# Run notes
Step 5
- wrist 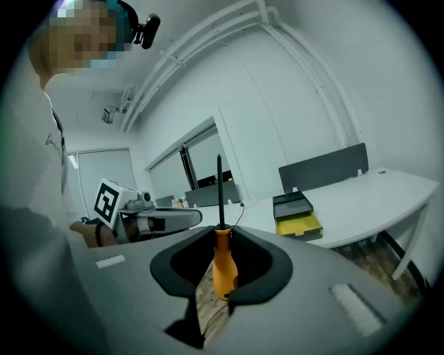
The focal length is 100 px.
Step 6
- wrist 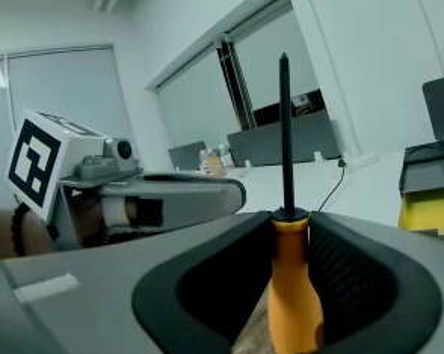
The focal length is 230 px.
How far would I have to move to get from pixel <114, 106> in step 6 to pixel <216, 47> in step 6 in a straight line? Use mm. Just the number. 1496
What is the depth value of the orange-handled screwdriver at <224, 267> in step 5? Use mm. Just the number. 104
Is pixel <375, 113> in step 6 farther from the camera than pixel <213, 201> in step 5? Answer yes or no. no
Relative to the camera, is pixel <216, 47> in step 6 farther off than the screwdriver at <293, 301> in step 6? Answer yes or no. yes
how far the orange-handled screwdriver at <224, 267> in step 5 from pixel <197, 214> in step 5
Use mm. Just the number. 91
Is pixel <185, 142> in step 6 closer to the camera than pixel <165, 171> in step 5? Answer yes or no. no
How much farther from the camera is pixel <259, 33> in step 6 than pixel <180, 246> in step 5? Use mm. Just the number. 1267
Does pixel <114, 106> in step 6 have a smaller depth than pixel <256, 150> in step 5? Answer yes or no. no
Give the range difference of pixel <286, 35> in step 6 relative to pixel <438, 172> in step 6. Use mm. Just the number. 769
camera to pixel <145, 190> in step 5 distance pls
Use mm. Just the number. 2139
